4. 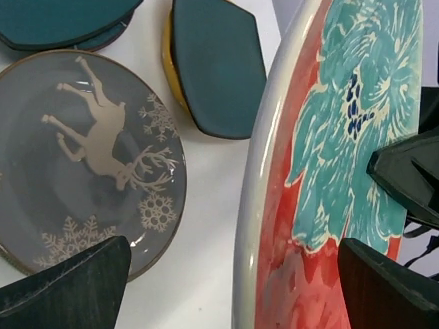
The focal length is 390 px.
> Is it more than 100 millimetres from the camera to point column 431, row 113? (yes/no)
yes
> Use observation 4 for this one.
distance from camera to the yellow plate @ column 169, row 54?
457 millimetres
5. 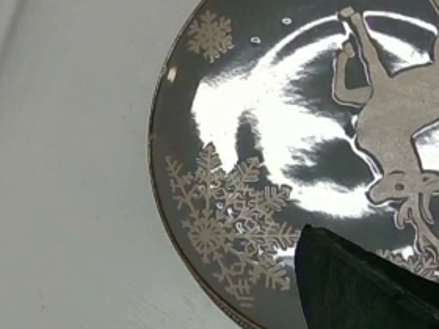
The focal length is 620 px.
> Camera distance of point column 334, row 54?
323 millimetres
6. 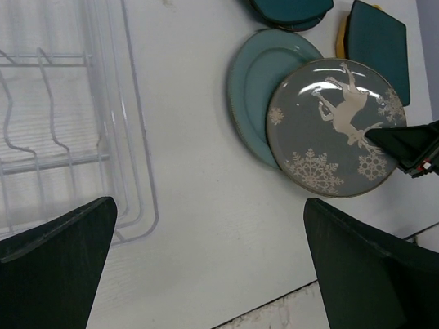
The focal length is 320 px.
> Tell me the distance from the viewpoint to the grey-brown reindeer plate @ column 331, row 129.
483 millimetres
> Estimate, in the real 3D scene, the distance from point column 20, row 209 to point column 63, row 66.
160 millimetres
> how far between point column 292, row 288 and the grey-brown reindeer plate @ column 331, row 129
254 millimetres
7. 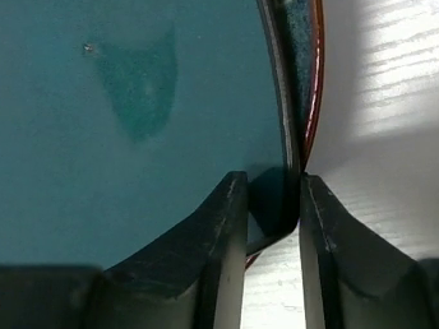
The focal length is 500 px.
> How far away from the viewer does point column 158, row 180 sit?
180 millimetres
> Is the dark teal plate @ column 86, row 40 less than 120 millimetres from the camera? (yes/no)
no
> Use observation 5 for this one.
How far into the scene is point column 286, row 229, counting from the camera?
320 millimetres
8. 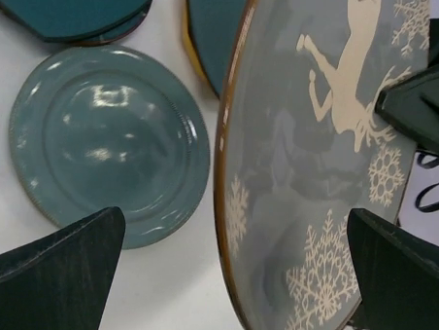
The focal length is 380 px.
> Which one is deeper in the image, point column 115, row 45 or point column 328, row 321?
point column 115, row 45
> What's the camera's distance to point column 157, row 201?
421 millimetres
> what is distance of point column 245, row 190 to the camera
124 millimetres
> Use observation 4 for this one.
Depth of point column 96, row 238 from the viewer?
359 millimetres
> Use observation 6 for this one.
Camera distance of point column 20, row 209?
324 millimetres
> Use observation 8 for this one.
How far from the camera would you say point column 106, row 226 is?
135 millimetres
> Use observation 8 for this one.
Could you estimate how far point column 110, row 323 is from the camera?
389 millimetres
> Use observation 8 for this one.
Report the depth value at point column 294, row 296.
161 millimetres
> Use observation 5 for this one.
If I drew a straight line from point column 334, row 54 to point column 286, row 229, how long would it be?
91 millimetres
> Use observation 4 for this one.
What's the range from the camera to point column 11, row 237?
302 millimetres
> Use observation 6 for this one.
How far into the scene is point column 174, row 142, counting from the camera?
412 millimetres
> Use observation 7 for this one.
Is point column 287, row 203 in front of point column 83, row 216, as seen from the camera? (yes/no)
yes
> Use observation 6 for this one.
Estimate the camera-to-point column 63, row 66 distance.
351 millimetres
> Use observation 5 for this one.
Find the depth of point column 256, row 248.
322 millimetres
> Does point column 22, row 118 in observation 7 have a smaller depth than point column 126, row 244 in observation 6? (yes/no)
yes
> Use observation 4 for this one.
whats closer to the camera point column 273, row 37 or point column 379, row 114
point column 379, row 114
